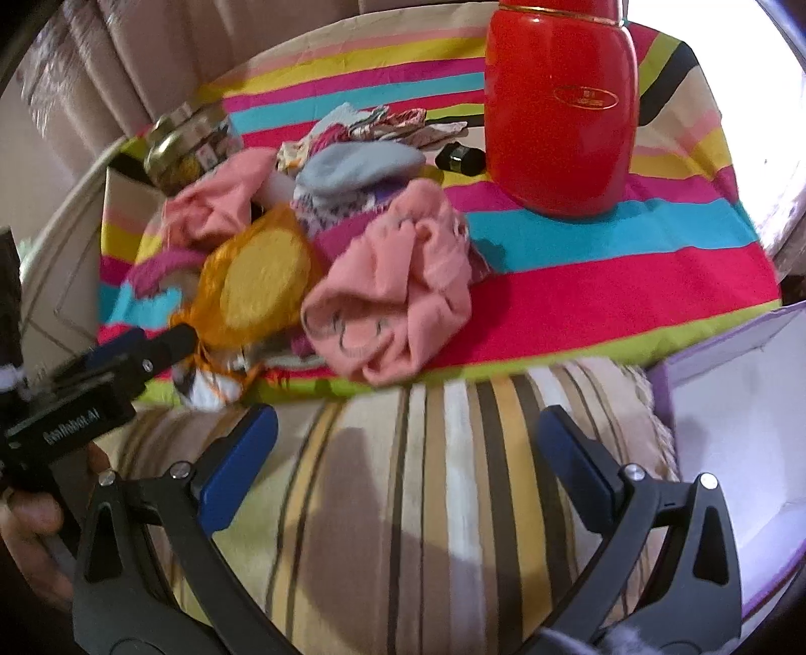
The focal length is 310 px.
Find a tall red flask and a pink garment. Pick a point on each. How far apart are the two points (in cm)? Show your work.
Tall red flask: at (560, 76), depth ~ 13.2 cm
Pink garment: at (393, 299), depth ~ 15.8 cm
Gap across the image ~ 17.4 cm
Depth gap = 15.8 - 13.2 = 2.6 cm
Distance = sqrt(gap across the image**2 + depth gap**2) = sqrt(17.4**2 + 2.6**2) = 17.6 cm
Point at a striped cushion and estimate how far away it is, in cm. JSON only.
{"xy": [401, 519], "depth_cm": 9.1}
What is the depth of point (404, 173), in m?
0.258
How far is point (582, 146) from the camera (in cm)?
16.7
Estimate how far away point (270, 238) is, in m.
0.211
